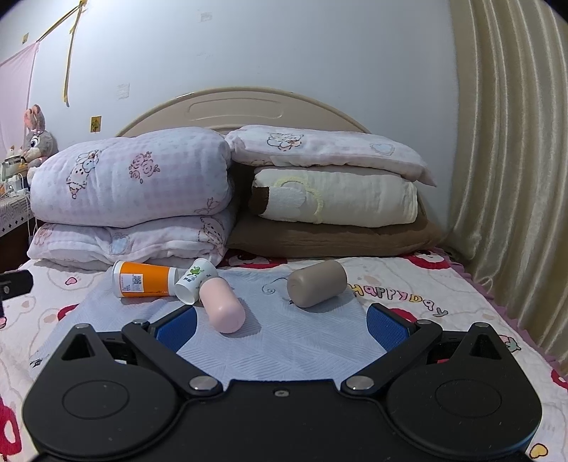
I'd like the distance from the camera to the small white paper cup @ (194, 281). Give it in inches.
19.7 inches
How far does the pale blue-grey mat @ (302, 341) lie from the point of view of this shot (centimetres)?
43.1 centimetres
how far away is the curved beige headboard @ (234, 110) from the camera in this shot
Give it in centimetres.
100.9 centimetres
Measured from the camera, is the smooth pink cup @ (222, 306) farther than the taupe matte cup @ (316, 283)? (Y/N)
N
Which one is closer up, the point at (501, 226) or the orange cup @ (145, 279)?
The orange cup @ (145, 279)
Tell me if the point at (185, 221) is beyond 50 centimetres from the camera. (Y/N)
Y
